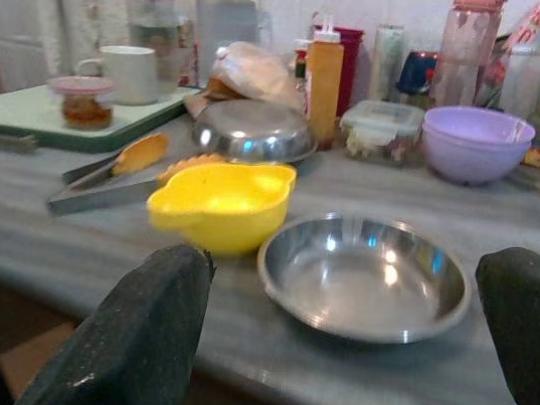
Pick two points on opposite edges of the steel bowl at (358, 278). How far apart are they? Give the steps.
Real size ≈ 15.4 cm
Endpoints: (259, 265), (469, 293)
Size in the image = sqrt((469 - 259)^2 + (293 - 265)^2) = 212 px
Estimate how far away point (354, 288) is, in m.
0.33
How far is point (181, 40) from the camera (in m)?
0.83
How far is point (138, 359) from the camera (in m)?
0.06
